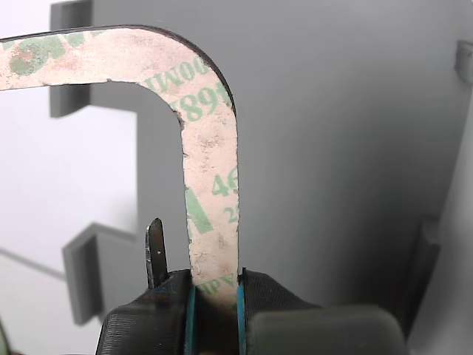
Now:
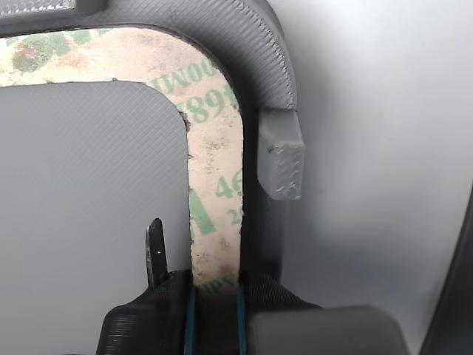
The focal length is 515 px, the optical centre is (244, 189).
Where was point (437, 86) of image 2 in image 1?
out of view
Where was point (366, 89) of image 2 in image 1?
out of view
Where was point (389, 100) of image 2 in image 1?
out of view
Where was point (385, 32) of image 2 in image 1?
out of view
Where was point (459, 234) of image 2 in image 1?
out of view
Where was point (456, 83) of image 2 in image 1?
out of view
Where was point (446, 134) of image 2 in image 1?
out of view
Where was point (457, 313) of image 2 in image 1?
out of view
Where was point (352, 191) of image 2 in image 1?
out of view
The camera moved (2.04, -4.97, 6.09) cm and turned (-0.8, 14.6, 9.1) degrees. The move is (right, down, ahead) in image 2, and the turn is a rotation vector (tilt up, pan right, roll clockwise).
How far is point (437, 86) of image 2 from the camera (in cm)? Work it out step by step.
In image 1: out of view, so can't triangulate
Depth ≈ 16.2 cm
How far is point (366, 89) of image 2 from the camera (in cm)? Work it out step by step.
In image 1: out of view, so can't triangulate
Depth ≈ 16.4 cm
